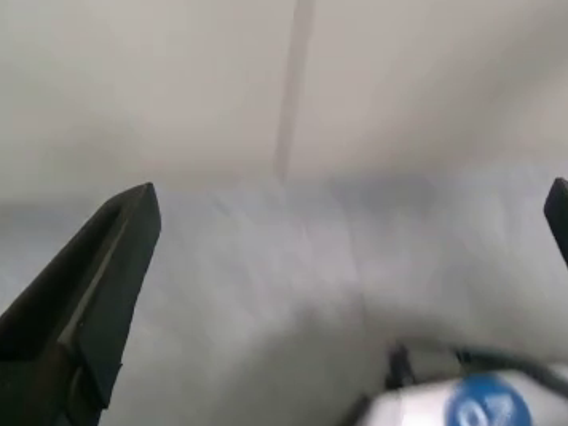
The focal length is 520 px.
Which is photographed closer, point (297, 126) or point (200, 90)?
point (200, 90)

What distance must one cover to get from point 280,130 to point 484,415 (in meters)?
0.389

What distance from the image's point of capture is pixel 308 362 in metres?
0.780

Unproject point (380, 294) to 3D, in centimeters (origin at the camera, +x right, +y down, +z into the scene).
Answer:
(15.5, 13.0, 82.3)

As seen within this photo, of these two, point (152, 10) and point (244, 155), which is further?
point (244, 155)

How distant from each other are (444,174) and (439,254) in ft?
0.483

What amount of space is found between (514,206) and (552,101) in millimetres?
353

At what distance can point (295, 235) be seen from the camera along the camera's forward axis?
0.843 meters

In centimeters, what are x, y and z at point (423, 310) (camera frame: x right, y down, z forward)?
(22.5, 15.7, 82.1)

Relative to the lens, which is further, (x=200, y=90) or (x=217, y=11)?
(x=200, y=90)

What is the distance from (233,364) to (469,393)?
0.350m

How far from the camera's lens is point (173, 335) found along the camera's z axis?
781 millimetres

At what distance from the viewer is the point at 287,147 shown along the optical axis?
623mm

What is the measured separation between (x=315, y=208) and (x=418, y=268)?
19.7 cm

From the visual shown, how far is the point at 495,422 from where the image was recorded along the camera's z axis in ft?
1.824

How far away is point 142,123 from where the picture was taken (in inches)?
20.71

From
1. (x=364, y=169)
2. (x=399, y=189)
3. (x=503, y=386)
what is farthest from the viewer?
(x=399, y=189)

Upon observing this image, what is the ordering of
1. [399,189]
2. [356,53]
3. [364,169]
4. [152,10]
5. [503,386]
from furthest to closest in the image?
[399,189] > [364,169] > [503,386] > [356,53] > [152,10]

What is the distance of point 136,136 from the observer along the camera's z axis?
0.552 m

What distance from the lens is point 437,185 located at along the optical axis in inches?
35.27

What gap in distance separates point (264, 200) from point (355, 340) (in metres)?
0.266

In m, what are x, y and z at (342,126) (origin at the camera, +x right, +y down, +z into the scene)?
(0.066, -0.096, 0.583)

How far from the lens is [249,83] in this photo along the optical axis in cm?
47.4
